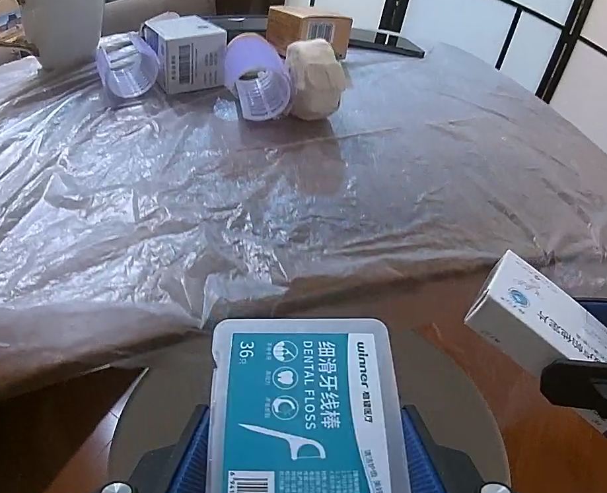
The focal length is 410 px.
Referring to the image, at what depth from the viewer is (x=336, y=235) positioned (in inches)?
6.93

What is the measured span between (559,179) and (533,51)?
1.490m

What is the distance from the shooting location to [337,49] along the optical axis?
352 millimetres

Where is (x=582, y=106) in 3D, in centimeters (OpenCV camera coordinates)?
(112.2, -63.3, 130.9)

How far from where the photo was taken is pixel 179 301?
0.138m

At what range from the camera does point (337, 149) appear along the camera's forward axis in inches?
9.13

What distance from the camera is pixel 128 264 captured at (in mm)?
148

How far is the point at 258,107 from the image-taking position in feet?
0.772

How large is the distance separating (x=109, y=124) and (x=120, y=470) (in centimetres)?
20.8

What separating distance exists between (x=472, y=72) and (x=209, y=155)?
383mm

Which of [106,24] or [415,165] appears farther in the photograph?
[106,24]

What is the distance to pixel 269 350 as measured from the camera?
112 mm

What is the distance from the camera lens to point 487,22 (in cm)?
128.5

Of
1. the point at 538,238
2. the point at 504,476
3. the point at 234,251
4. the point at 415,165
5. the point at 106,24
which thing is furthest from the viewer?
the point at 106,24

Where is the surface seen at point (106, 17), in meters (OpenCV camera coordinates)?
(-0.703, -0.881, 1.198)

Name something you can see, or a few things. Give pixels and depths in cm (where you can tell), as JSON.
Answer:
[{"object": "clear dental floss box", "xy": [308, 458]}, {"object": "mug", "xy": [63, 9]}, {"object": "brown box", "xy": [311, 29], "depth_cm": 32.3}, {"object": "open round white trash bin", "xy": [479, 431], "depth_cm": 12.0}, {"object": "plastic-covered table", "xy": [149, 200], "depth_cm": 17.8}, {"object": "crumpled beige wad", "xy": [318, 82], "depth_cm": 22.4}]

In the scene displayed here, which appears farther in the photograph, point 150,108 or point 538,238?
point 150,108
